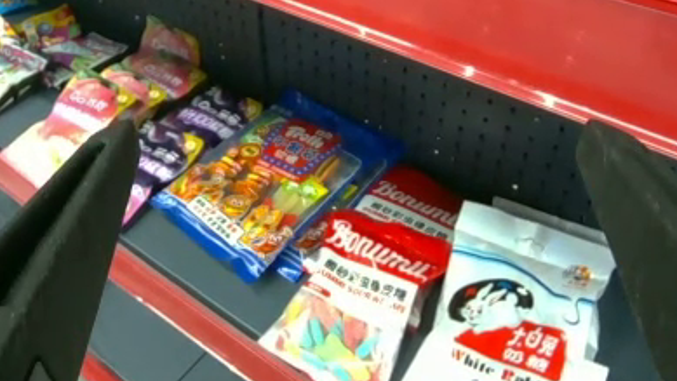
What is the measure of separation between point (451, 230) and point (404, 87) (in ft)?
0.56

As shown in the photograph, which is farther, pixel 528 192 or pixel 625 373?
pixel 528 192

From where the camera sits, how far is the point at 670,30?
0.500 ft

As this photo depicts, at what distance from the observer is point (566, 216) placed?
0.63 m

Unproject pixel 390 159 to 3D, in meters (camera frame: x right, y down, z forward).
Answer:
(0.062, -0.038, 0.699)

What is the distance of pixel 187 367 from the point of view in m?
0.94

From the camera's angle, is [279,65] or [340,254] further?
[279,65]

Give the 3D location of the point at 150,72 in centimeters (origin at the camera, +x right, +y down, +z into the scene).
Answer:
(-27.6, -17.3, 81.3)

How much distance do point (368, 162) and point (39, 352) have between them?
606 millimetres

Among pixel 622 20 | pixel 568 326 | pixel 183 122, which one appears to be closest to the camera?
pixel 622 20

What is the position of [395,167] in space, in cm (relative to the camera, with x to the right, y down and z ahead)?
(6.9, -2.8, 71.4)

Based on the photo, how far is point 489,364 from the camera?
49.7 centimetres

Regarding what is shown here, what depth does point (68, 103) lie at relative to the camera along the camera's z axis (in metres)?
0.73

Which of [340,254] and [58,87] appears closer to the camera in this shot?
[340,254]

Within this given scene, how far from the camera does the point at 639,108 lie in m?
0.16

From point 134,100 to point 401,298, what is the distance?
0.45m

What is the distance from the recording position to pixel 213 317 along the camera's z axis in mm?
564

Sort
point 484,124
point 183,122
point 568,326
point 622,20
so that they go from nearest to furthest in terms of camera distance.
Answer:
point 622,20 → point 568,326 → point 484,124 → point 183,122

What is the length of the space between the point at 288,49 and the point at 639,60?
60.0cm

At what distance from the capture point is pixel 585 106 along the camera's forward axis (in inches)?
6.76

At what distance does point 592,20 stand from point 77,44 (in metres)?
0.89

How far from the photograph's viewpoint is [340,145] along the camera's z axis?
0.68m

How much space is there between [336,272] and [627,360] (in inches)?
10.87
